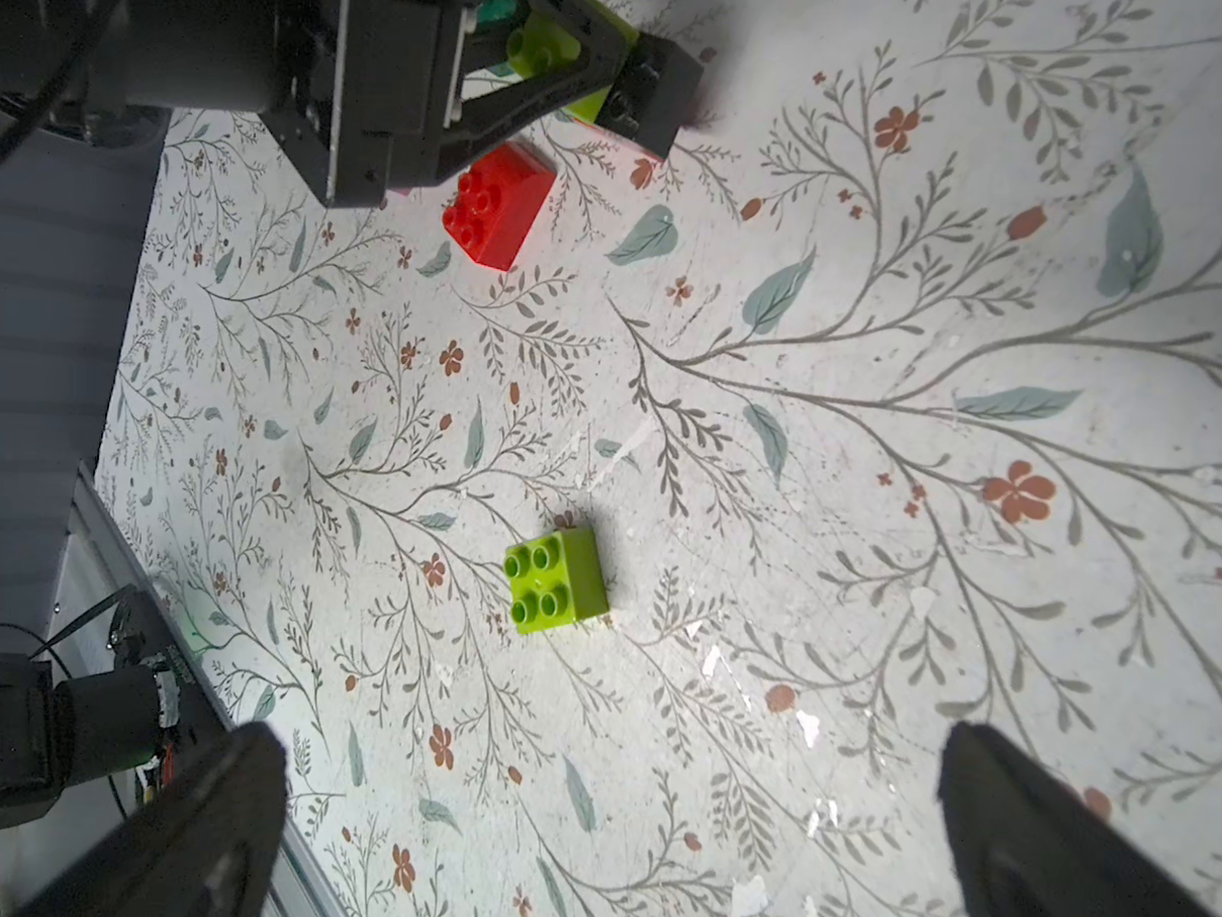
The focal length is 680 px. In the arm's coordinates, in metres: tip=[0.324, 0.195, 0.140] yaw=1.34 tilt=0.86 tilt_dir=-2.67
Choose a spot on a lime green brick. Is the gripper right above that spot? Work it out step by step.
Lime green brick: pixel (553, 568)
Going straight down, the gripper lands at: (896, 623)
Error right in the picture ≈ -0.120 m
Error up in the picture ≈ 0.008 m
Picture right, in the arm's axes = (cos(yaw), sin(yaw)) = (cos(1.34), sin(1.34)) = (0.229, 0.973)
Picture up, in the arm's axes = (-sin(yaw), cos(yaw)) = (-0.973, 0.229)
Move = error right × picture right + error up × picture up = -0.120 × (0.229, 0.973) + 0.008 × (-0.973, 0.229) = (-0.035, -0.115) m
Target = tip + move = (0.324, 0.195) + (-0.035, -0.115) = (0.289, 0.080) m
Length of the move = √((-0.035)² + (-0.115)²) = 0.120 m
Lined up (within 0.02 m)? 0.120 ≥ 0.02, so no
